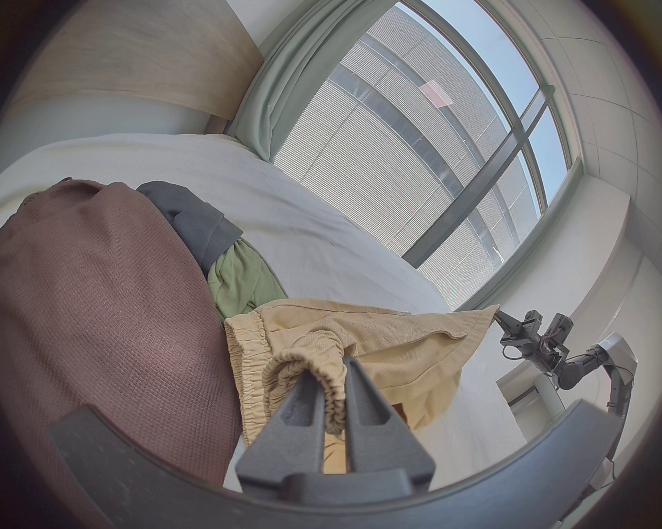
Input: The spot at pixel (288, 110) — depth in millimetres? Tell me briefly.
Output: 741 millimeters, roughly.
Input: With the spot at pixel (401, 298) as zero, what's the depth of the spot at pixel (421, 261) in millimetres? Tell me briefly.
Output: 794 millimeters more distance.
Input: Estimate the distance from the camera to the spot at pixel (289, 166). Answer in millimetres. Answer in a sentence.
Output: I'd estimate 998 millimeters.
